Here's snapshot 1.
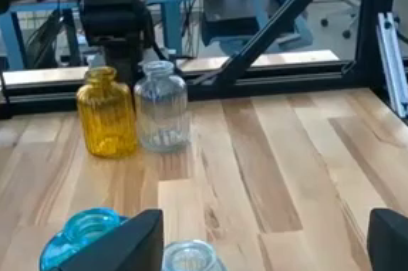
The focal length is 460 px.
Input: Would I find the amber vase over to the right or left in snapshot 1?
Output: left
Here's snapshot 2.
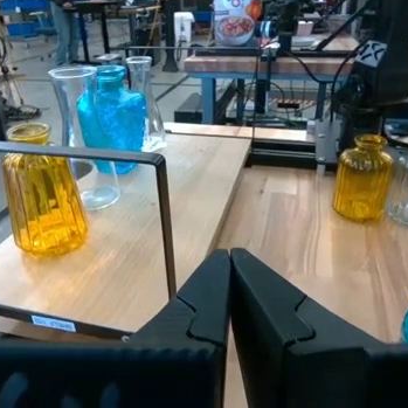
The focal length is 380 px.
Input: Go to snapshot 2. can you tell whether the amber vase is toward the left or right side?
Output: right
